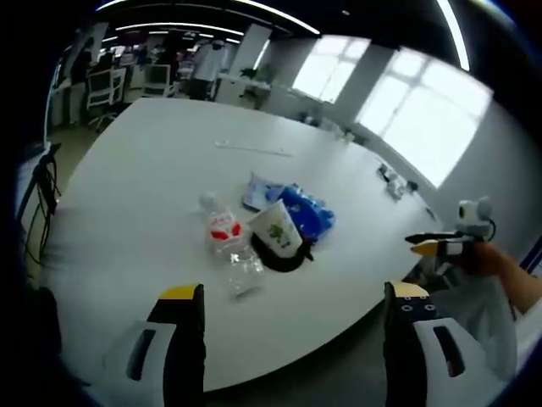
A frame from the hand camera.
Prompt: Measured side to side, is the paper cup larger than 10 cm? Reply YES or NO.
Response: NO

Prompt: What is the depth value of the paper cup?
Response: Roughly 28 cm

